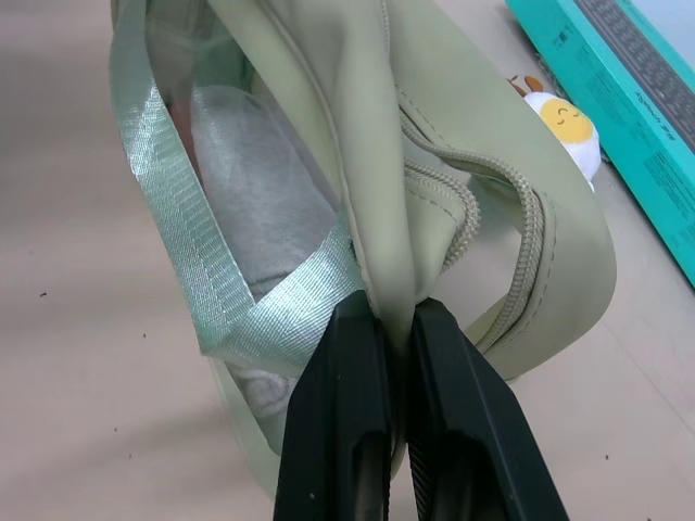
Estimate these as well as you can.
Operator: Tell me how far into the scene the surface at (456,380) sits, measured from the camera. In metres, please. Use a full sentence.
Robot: The camera sees the surface at (456,380) at a depth of 0.066 metres.
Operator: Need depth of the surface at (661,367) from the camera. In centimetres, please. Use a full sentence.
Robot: The surface at (661,367) appears at a camera distance of 30.8 centimetres.
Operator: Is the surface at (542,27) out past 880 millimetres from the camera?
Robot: no
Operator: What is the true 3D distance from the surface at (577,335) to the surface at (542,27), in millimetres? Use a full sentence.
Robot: Taking depth into account, the surface at (577,335) and the surface at (542,27) are 490 millimetres apart.
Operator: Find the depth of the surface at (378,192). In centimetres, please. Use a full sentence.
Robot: Relative to the camera, the surface at (378,192) sits at a depth of 7.9 centimetres.
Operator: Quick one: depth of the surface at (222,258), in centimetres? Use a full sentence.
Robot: From the lens, the surface at (222,258) is about 12.9 centimetres away.
